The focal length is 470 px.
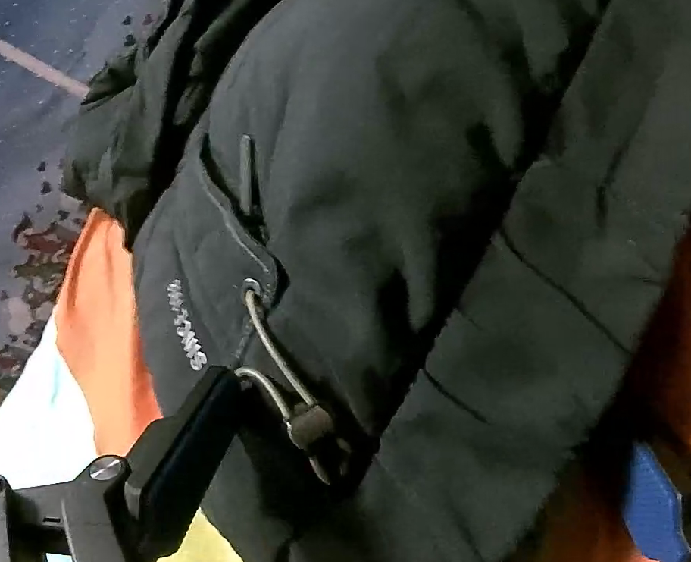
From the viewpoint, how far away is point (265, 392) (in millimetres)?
115

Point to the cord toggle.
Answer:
[310,428]

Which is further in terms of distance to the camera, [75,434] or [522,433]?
[75,434]

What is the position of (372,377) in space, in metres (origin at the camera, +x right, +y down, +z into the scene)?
(0.006, 0.021, 0.102)

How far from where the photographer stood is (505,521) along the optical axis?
77 millimetres

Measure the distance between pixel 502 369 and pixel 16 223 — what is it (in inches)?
43.69

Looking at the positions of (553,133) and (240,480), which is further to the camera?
(240,480)

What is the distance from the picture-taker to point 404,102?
0.339 feet

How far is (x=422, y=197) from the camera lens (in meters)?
0.099

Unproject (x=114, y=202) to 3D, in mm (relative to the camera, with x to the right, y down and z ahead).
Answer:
(-206, -65, 371)

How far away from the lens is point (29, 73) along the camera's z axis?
785mm

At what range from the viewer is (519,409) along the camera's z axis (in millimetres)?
83

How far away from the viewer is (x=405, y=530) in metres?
0.089

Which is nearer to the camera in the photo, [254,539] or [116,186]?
[254,539]

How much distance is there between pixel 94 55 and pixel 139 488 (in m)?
1.079

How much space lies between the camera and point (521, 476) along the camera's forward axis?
7.9cm

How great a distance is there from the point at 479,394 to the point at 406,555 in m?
0.039
